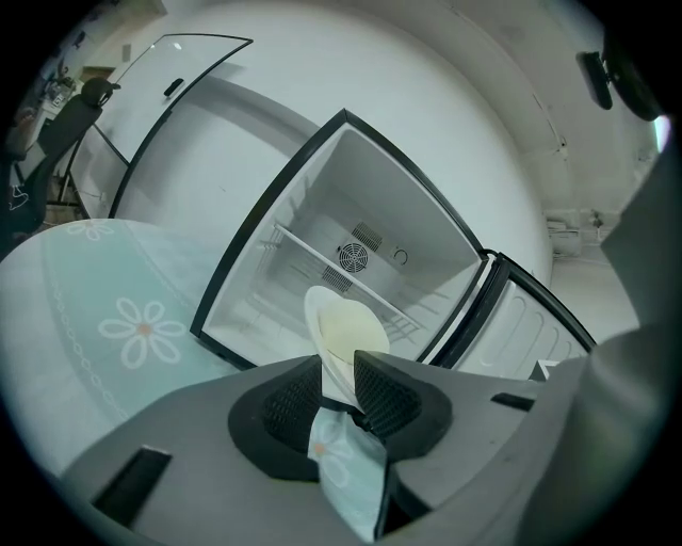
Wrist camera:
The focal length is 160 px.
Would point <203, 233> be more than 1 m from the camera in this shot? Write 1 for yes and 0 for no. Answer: 0
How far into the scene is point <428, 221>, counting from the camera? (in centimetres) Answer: It's roughly 28.6 cm from the lens.
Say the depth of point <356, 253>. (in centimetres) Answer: Roughly 43.1 cm from the viewpoint.
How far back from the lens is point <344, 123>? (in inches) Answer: Estimated at 7.6 in.
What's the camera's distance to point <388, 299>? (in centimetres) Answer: About 46.7 cm from the camera.
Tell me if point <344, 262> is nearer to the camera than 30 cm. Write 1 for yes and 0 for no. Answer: 0
